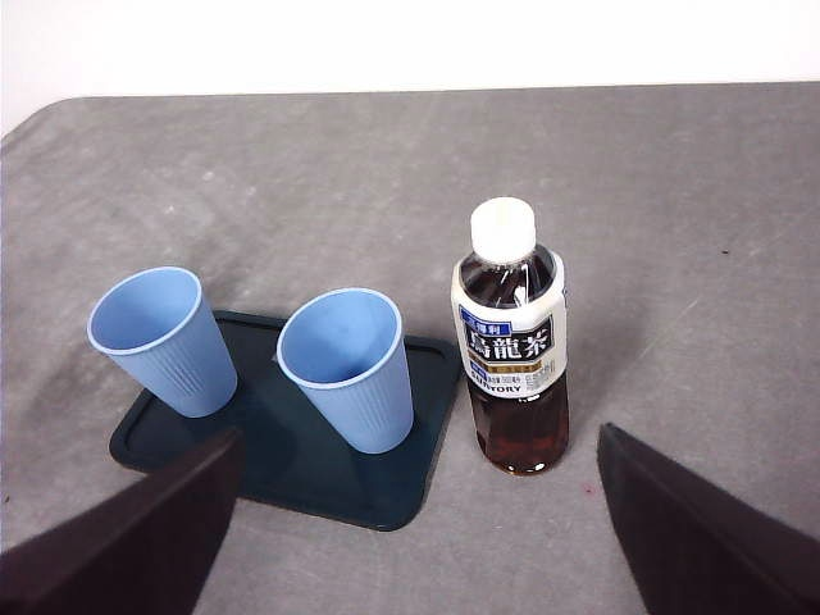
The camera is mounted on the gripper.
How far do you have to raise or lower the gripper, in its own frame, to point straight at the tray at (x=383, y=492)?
19.7 cm down
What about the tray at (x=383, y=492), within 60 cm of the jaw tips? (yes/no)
yes
